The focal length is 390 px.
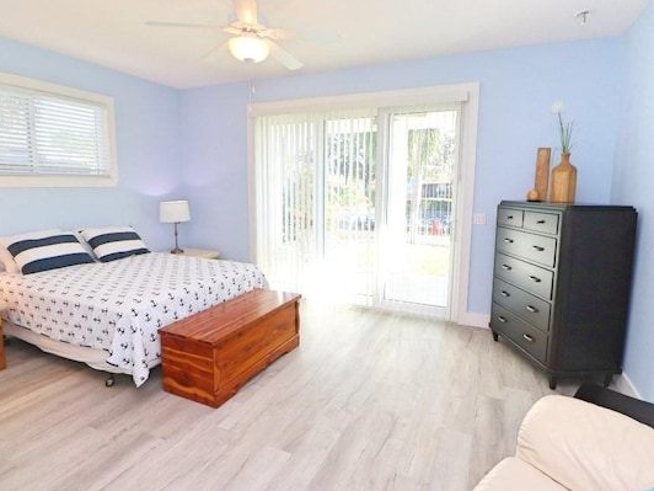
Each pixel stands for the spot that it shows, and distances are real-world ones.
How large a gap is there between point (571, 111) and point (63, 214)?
471cm

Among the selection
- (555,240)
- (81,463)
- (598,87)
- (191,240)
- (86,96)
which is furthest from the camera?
(191,240)

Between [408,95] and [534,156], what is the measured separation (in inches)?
49.9

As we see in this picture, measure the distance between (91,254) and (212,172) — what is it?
170 centimetres

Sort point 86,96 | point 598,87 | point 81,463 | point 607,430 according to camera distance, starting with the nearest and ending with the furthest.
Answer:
point 607,430 → point 81,463 → point 598,87 → point 86,96

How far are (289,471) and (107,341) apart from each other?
57.5 inches

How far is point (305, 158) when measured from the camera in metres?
4.35

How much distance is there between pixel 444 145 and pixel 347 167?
1034 millimetres

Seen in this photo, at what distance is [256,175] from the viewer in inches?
181

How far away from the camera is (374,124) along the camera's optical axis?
156 inches

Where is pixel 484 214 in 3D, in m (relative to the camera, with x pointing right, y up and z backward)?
(1.47, 0.29, -3.56)

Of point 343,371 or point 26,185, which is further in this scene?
point 26,185

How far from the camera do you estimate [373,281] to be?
4.18m

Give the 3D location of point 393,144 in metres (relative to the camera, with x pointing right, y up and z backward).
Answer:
(0.68, 1.02, -3.91)

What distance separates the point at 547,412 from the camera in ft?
4.22

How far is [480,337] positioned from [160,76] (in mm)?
4339

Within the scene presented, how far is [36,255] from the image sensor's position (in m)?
3.23

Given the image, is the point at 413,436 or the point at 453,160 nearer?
the point at 413,436

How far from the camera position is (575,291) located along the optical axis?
2430 mm

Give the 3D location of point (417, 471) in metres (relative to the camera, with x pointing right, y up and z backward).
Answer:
(0.43, -1.06, -1.79)

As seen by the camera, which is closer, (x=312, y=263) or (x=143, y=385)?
(x=143, y=385)

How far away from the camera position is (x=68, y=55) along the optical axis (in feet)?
12.2

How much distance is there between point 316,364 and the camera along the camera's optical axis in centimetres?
293
